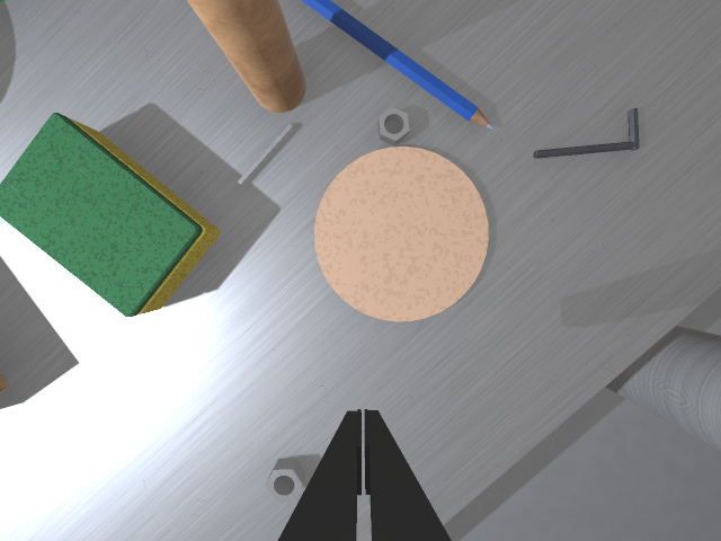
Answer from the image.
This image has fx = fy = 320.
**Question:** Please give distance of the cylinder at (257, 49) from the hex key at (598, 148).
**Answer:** roughly 18.4 cm

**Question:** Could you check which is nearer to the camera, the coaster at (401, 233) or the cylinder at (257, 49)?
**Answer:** the cylinder

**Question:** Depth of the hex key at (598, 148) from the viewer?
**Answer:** roughly 18.1 cm

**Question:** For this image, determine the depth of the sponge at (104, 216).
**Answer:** roughly 16.3 cm

